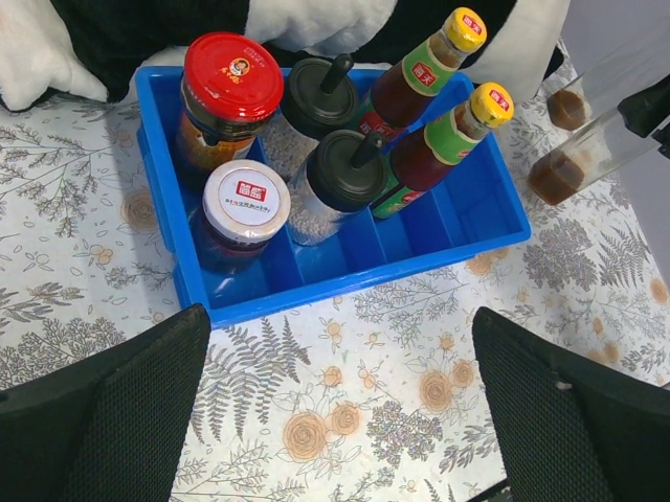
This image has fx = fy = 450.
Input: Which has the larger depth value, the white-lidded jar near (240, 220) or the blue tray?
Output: The blue tray
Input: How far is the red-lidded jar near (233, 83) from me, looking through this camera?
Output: About 29.2 centimeters
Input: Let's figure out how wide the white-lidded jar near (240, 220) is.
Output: About 5.4 centimeters
